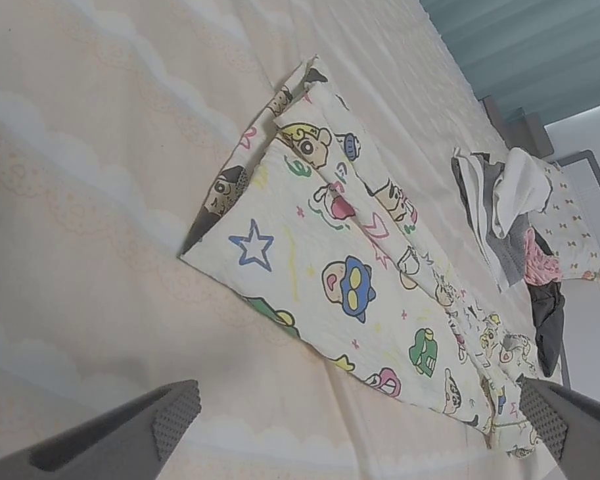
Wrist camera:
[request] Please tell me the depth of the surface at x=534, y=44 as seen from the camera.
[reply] approximately 1.255 m
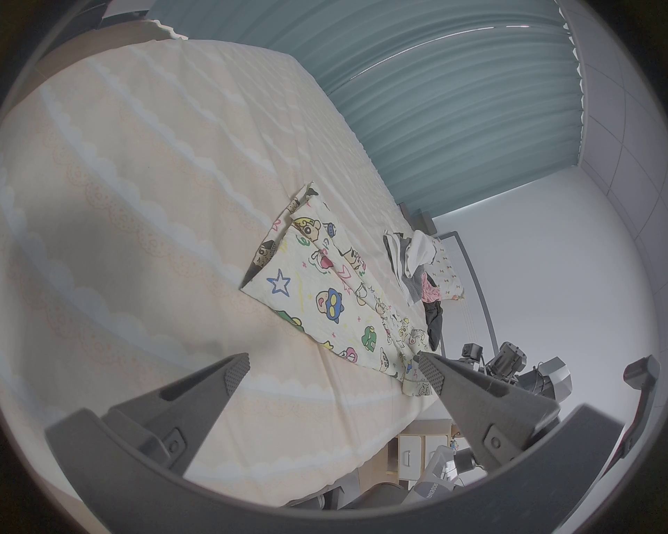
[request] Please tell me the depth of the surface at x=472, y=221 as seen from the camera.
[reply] approximately 1.631 m
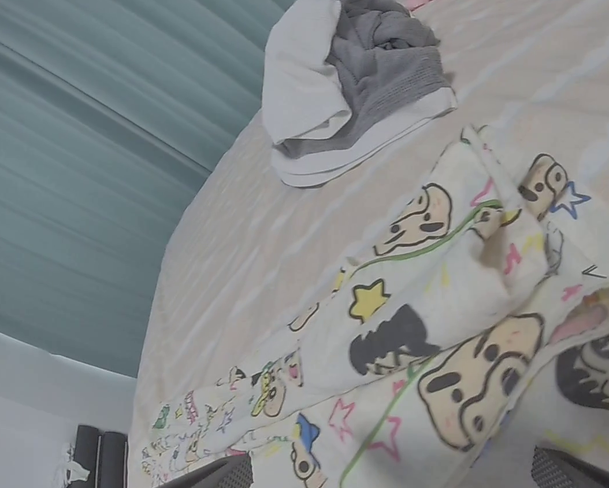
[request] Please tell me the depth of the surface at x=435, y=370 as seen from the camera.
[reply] approximately 0.094 m
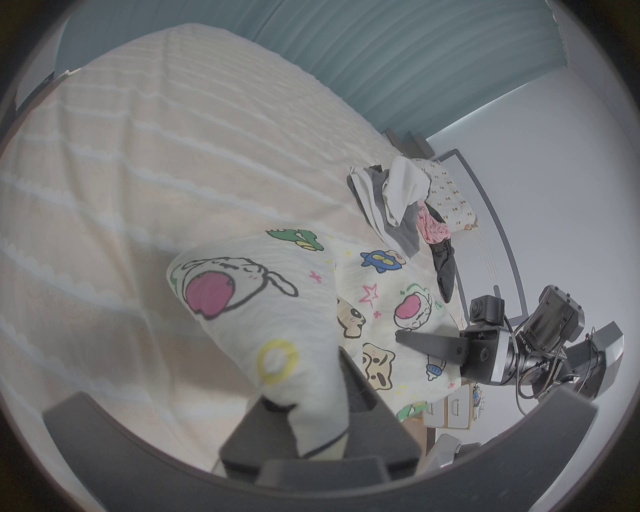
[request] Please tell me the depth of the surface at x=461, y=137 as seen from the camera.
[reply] approximately 1.110 m
